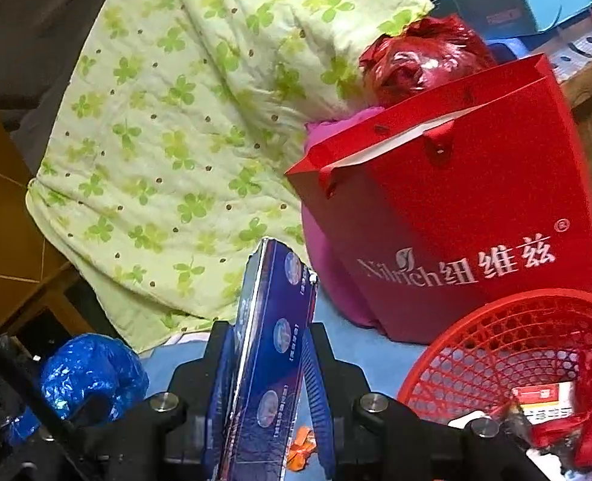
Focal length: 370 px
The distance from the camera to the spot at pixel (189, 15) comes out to one hundred centimetres.
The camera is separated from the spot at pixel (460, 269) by thirty-five centimetres.
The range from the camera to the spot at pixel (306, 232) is eighty centimetres.
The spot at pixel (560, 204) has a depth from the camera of twenty-seven centimetres.
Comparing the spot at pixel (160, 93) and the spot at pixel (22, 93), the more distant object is the spot at pixel (22, 93).
